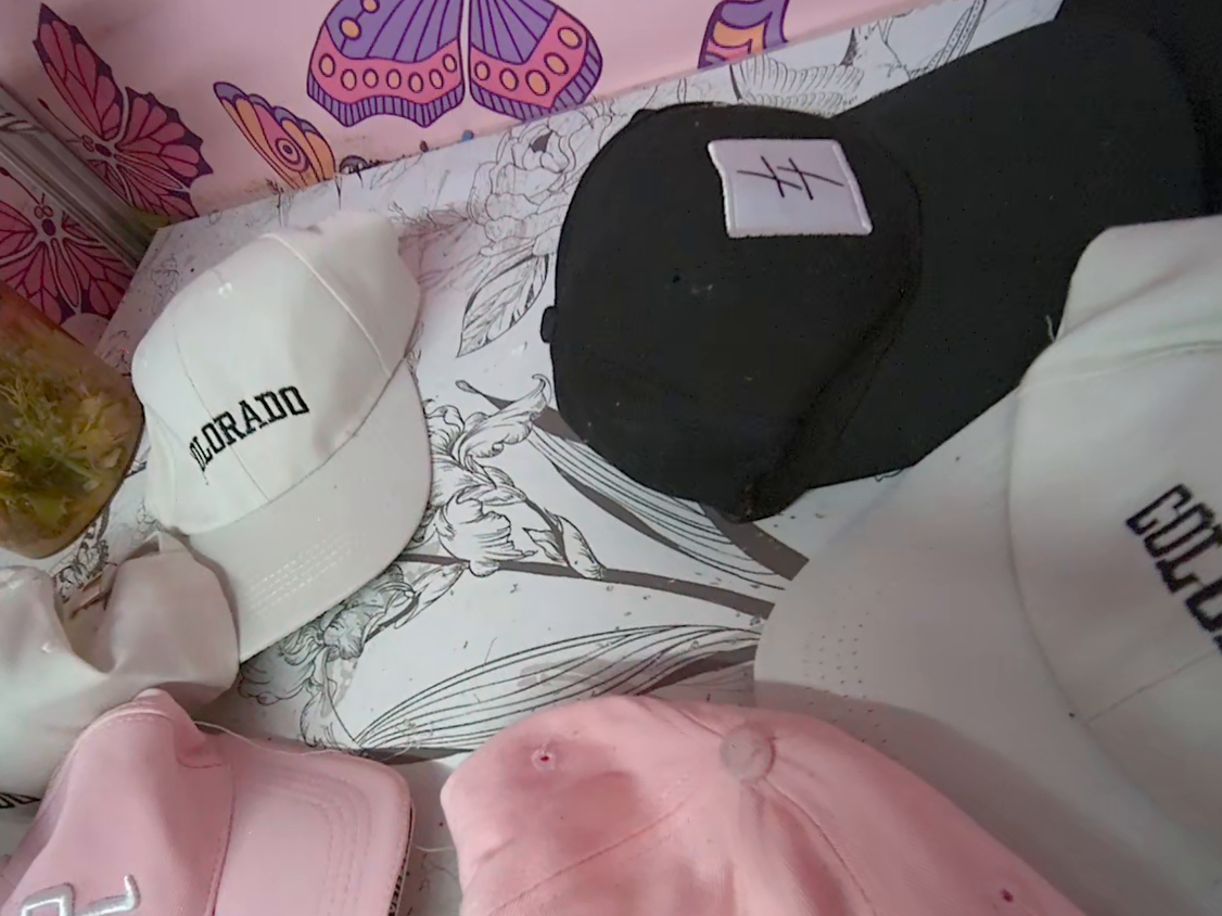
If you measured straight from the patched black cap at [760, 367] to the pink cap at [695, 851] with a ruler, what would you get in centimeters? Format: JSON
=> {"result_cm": 14.2}
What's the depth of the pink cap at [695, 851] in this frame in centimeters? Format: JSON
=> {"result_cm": 21.0}
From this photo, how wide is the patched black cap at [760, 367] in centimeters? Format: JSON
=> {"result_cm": 13.1}
